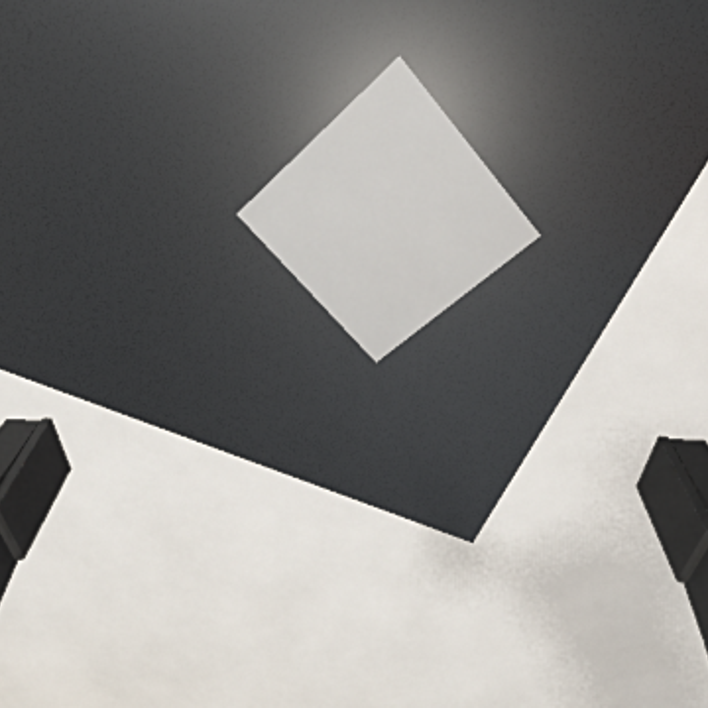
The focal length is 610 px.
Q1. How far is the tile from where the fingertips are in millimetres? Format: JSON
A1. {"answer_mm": 209}

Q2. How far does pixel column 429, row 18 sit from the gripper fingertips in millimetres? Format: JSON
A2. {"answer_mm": 228}

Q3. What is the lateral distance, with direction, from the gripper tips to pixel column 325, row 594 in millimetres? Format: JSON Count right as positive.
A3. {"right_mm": -22}

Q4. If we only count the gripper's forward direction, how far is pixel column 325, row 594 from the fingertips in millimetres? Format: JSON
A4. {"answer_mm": 149}

